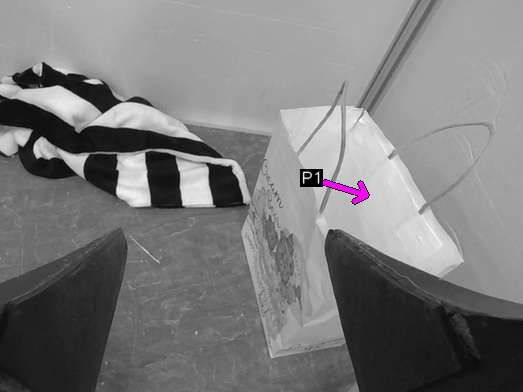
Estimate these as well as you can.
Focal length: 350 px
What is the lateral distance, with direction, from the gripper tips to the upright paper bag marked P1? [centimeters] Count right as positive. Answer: +16.3
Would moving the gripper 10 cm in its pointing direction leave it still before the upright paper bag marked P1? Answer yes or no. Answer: Yes.
